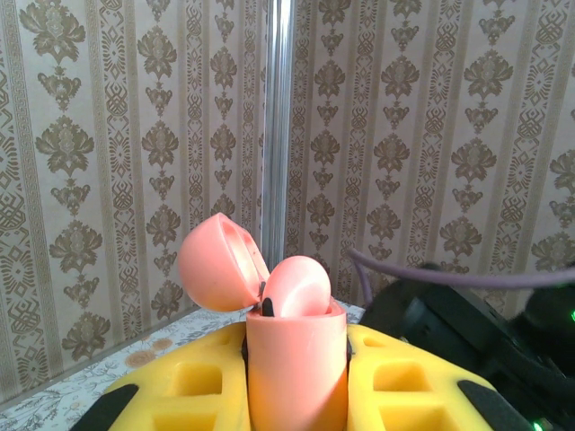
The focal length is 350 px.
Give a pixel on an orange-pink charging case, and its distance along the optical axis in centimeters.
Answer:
(296, 377), 6.5 centimeters

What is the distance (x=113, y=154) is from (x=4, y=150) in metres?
0.128

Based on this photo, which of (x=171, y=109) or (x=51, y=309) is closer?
(x=51, y=309)

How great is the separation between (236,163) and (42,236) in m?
0.369

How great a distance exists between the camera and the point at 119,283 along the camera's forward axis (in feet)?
1.765

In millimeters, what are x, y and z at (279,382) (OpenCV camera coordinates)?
(-2, 31, 66)

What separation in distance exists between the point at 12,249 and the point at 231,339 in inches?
18.07

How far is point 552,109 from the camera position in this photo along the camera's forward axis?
51.5 cm

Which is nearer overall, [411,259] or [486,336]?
[486,336]

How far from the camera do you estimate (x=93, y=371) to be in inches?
18.29

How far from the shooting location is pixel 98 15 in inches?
17.52

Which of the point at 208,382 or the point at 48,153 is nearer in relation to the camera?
the point at 208,382

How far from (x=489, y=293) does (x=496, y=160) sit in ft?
0.750

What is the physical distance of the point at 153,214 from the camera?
0.568 meters

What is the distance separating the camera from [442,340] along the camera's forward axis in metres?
0.196

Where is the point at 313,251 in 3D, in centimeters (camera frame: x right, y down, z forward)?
(5.1, 8.1, 79.6)

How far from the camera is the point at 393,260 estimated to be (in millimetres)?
693

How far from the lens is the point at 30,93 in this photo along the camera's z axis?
399 mm
